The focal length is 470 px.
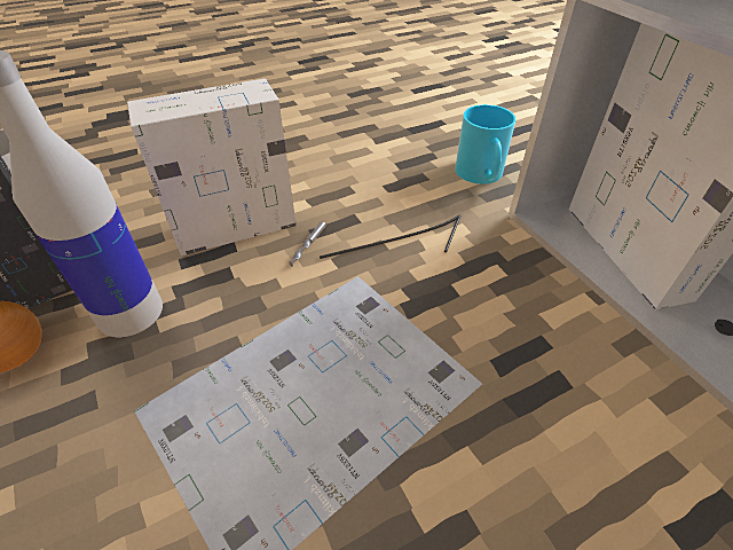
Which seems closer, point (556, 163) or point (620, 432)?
point (620, 432)

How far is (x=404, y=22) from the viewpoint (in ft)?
4.24

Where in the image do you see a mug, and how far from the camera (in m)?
(483, 143), 0.708 m

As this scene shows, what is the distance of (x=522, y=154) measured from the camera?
0.82 m

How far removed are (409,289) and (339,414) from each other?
191 mm

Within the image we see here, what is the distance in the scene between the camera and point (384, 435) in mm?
461

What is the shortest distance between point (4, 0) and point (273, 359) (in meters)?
1.63

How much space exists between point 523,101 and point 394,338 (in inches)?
26.25

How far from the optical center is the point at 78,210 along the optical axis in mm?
425

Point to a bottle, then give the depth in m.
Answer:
(75, 215), 0.426 m

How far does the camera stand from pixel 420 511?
41.3cm

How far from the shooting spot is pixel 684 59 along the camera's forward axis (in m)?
0.47

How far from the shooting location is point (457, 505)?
1.366 ft

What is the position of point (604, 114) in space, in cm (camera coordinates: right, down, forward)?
(32.0, -21.6, 63.0)

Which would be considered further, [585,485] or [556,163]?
[556,163]

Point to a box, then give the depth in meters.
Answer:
(217, 162), 0.568 meters

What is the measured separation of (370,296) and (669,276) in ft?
1.13

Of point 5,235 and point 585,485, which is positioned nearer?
point 585,485

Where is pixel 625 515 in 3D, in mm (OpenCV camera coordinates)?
(228, 211, 411)

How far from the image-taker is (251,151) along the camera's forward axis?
57.7 centimetres
